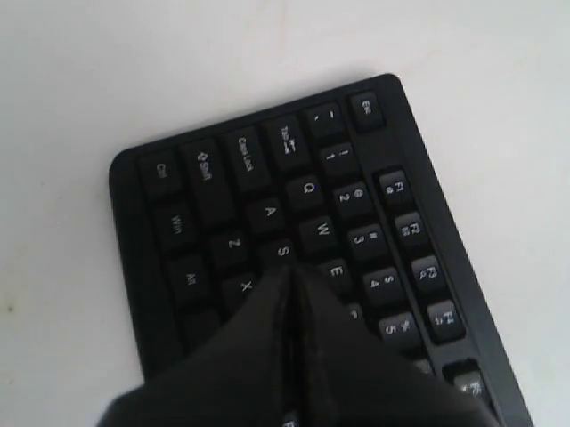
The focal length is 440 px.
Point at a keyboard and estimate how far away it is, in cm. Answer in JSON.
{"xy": [321, 180], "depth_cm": 18.9}
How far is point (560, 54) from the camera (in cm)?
22.1
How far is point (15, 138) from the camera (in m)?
0.215
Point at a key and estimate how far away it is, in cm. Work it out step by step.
Position in the image: (200, 155)
Opposite edges: (198, 142), (220, 223)
Apparent size = sqrt((220 - 198)^2 + (223 - 142)^2) = 84 px
True size: about 3.8 cm
Depth = focal length * true size / apparent size = 440 * 3.8 / 84 = 19.9 cm
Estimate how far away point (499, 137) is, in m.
0.213
